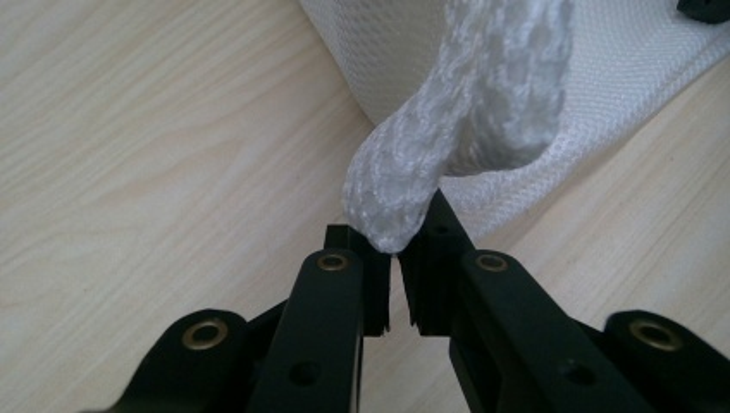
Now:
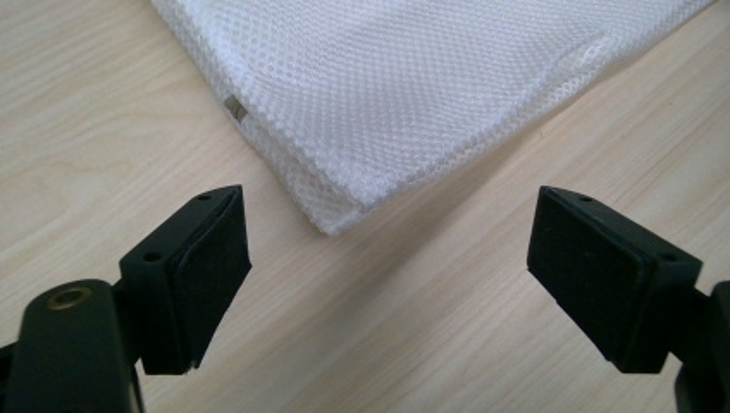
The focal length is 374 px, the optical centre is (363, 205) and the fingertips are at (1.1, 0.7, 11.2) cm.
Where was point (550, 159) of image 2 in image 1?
[540, 239]
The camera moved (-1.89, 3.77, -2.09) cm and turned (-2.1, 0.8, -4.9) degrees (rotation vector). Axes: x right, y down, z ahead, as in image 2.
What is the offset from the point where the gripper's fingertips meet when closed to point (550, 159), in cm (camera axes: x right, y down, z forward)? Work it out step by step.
Match in image 1: (540, 239)
Lens distortion: small
Corrected for the turn = (540, 239) rotated by (2.1, -0.8, 4.9) degrees = (530, 240)
Parallax in y = 240 − 159 = 81 px
Pixels from centre = 240 − 205 = 35 px
Depth = (focal length × move down − pixels from centre × move ahead) ÷ parallax = (374 × 3.77 − 35 × (-2.09)) ÷ 81 = (1409.98 − (-73.15)) ÷ 81 = 1483.13 ÷ 81 = 18.3 cm
Right of the camera = (x − centre x) × depth ÷ focal length = (550 − 363) × 18.3 ÷ 374 = 9.2 cm
Down from the camera = (y − centre y) × depth ÷ focal length = (159 − 205) × 18.3 ÷ 374 = -2.3 cm
From the fingertips = (right, down, depth) − fingertips = (9.2, -2.3, 18.3) − (1.1, 0.7, 11.2) = (8.1, -3.0, 7.1) cm
Between the fingers? no
